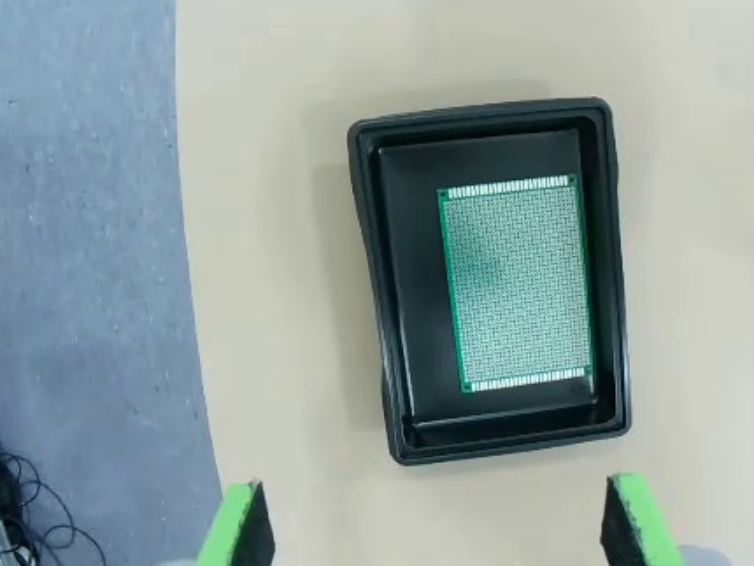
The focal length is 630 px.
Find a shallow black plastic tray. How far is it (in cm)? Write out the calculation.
Location: (407, 156)
Endpoints: (476, 107), (517, 450)
Size in the image = sqrt((517 - 476)^2 + (450 - 107)^2) = 345 px
Real size: about 19.0 cm
Distance from the camera = focal length * real size / size in the image = 630 * 19.0 / 345 = 34.7 cm
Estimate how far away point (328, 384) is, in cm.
36.6
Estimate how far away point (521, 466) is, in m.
0.382
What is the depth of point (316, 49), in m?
0.333
